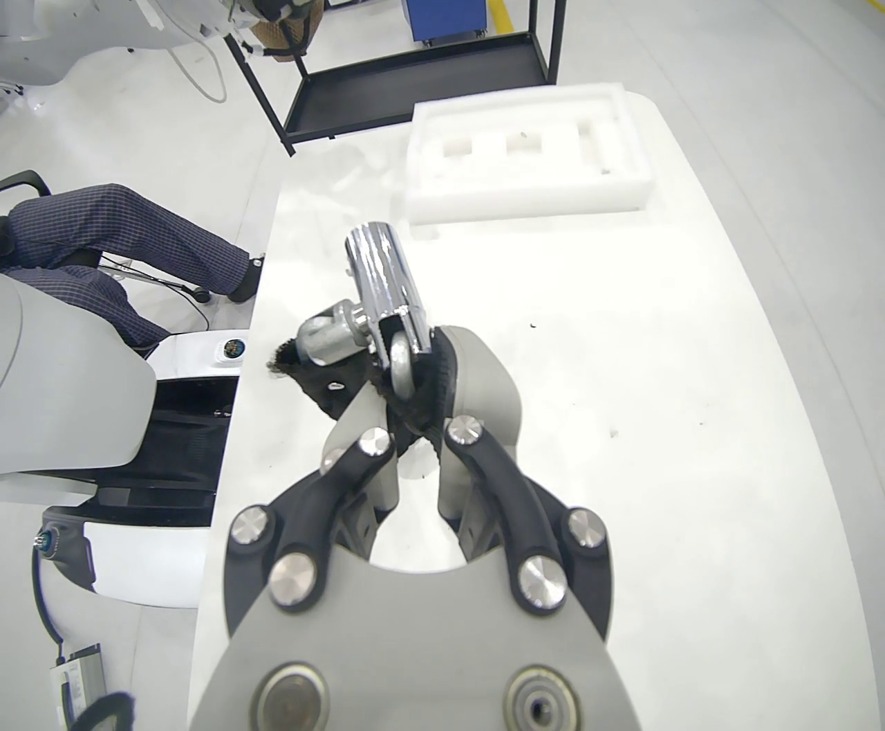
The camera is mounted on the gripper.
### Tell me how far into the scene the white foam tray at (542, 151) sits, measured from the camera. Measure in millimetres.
420

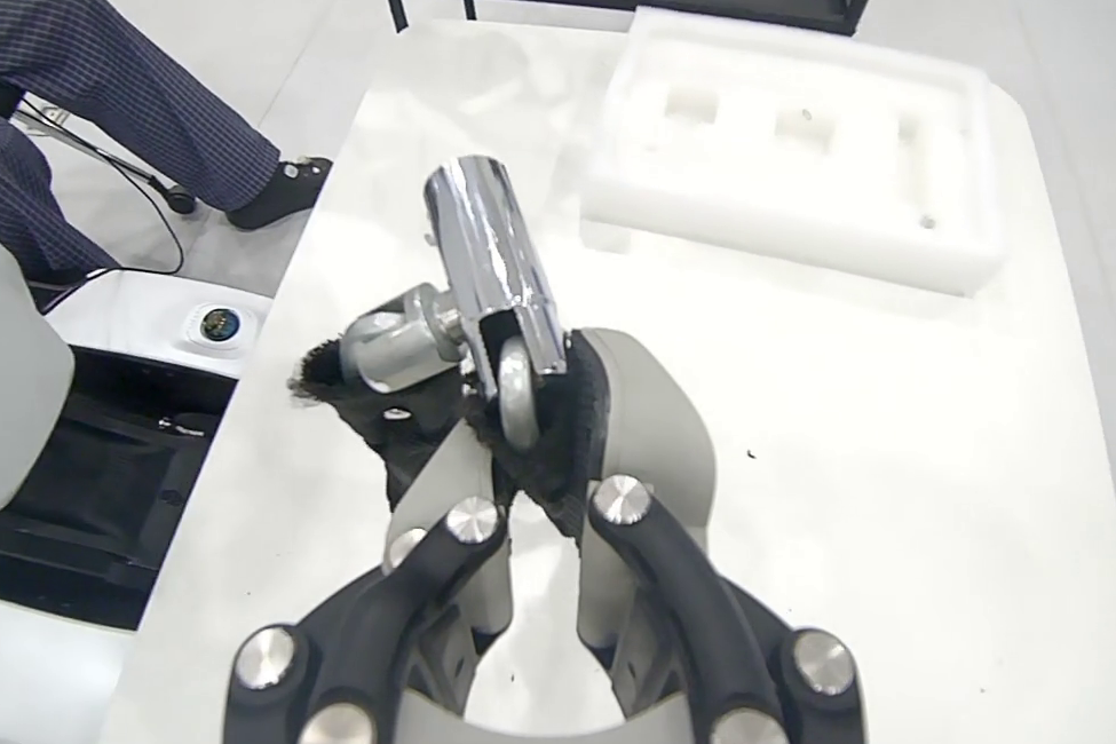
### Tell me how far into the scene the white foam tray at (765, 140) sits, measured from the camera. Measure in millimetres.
415

